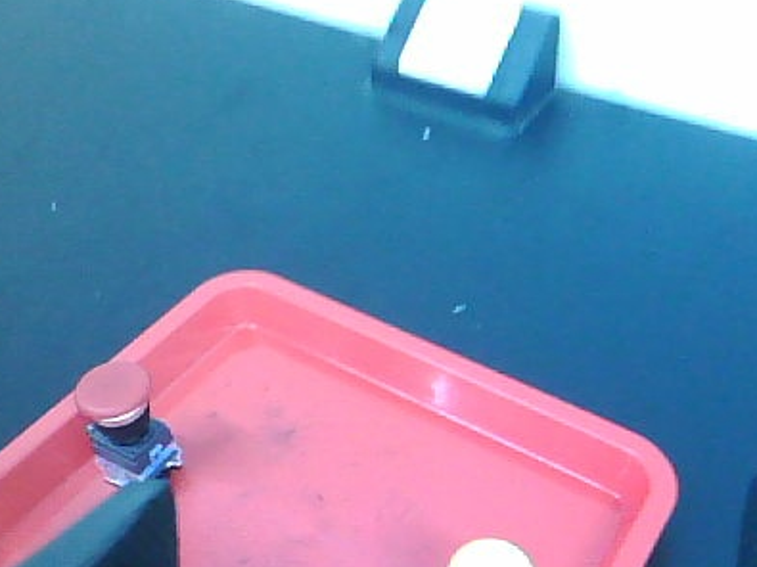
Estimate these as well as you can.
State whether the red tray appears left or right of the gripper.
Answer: Left.
